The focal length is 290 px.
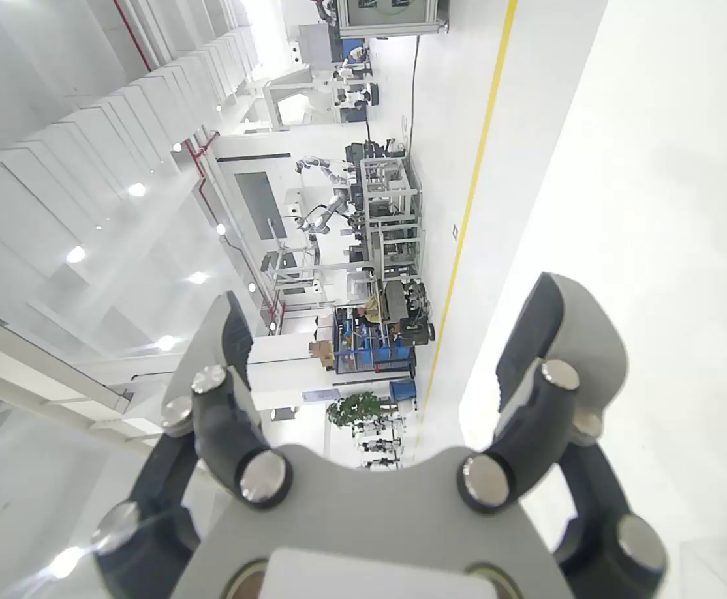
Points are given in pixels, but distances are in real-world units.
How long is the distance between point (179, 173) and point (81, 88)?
1.584 metres

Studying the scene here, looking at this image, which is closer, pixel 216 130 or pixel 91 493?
pixel 91 493

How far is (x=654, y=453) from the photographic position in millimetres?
239

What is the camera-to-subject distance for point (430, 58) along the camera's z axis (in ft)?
9.475

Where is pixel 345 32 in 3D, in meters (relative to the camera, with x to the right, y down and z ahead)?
(-0.154, -2.337, 2.325)

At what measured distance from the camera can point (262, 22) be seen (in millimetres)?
5210

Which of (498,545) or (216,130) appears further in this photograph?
(216,130)

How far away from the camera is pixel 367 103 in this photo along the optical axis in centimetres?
577.4

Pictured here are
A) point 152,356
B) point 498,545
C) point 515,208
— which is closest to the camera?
point 498,545

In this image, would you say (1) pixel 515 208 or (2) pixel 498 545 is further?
(1) pixel 515 208

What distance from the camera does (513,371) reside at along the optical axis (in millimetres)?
91

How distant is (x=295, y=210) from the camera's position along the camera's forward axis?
6.588 metres

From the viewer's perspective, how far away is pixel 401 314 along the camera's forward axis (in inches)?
173.06

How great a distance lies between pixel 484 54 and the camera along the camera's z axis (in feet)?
5.830

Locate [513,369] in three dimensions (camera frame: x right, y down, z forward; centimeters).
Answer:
(4.7, 2.2, 9.1)

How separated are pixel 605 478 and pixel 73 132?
17.100ft

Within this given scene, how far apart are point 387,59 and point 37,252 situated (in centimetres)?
547.0

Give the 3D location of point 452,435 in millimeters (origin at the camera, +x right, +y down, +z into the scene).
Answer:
(1081, 1611, 3594)

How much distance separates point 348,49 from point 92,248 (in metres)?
5.621

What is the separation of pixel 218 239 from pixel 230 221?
0.540 m

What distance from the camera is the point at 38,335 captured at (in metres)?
4.005

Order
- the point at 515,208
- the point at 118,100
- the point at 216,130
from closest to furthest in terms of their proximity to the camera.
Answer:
the point at 515,208
the point at 118,100
the point at 216,130

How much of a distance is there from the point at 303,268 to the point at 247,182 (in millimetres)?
3498
